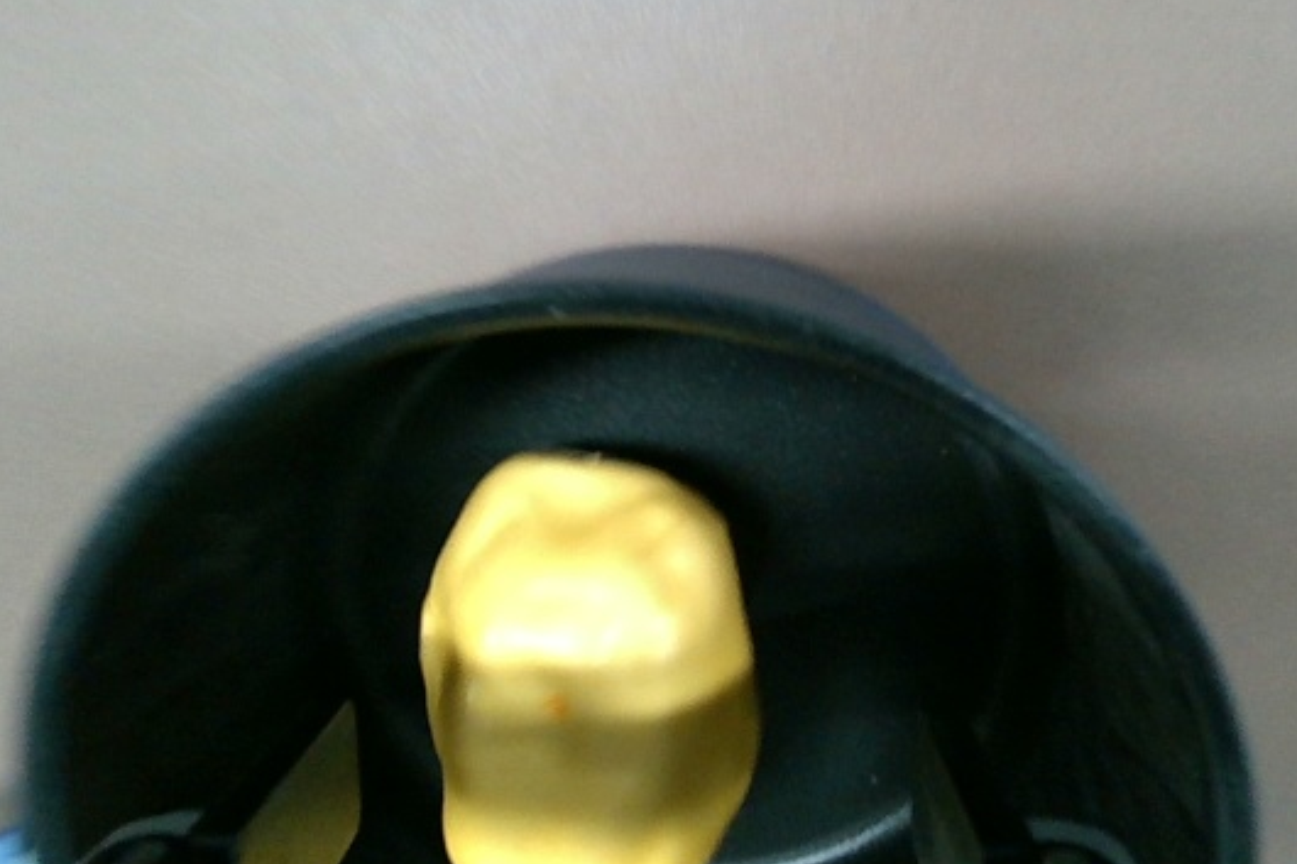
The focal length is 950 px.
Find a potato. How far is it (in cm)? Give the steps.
Position in the image: (593, 688)
Opposite edges: (426, 709), (754, 670)
Apparent span = √((754 - 426)² + (709 - 670)²) = 330 px
Actual span ≈ 5.7 cm
Distance = focal length × actual span / apparent span = 950 × 5.7 / 330 = 16.4 cm
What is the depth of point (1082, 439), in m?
0.19
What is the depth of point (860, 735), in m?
0.21
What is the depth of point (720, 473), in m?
0.20
